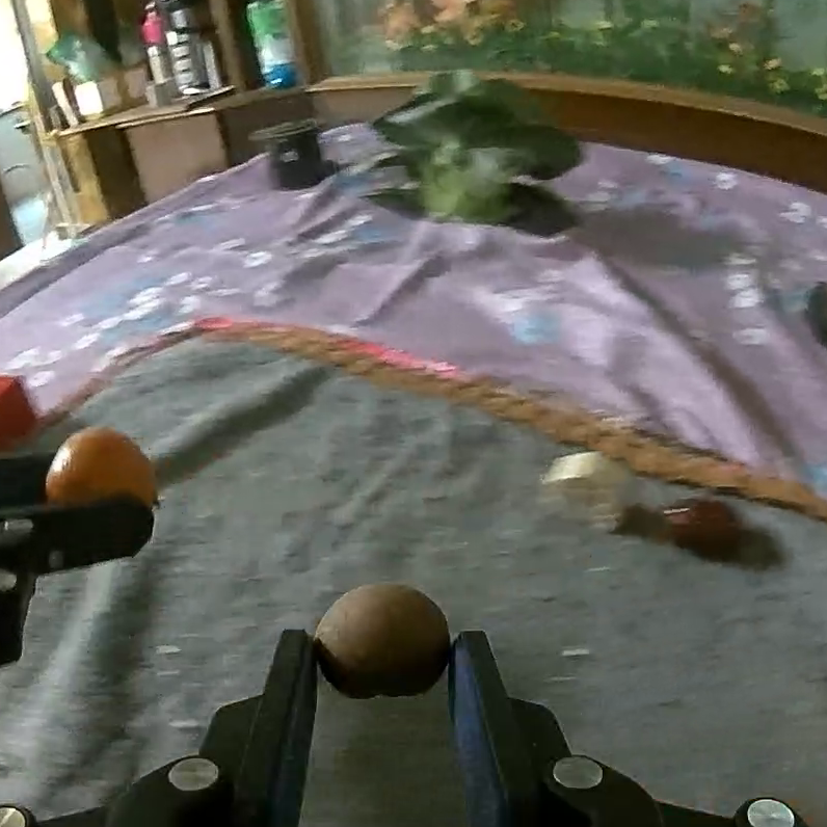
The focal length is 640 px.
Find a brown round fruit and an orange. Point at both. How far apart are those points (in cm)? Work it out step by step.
Brown round fruit: at (384, 640), depth: about 11.5 cm
Orange: at (96, 461), depth: about 17.2 cm
Offset across the image: about 8.9 cm
Depth offset = 17.2 - 11.5 = 5.7 cm
Distance = sqrt(offset across the image^2 + depth offset^2) = sqrt(8.9^2 + 5.7^2) = 10.6 cm
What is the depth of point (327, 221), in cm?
48.3
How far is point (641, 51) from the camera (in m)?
0.976
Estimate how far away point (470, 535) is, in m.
0.224
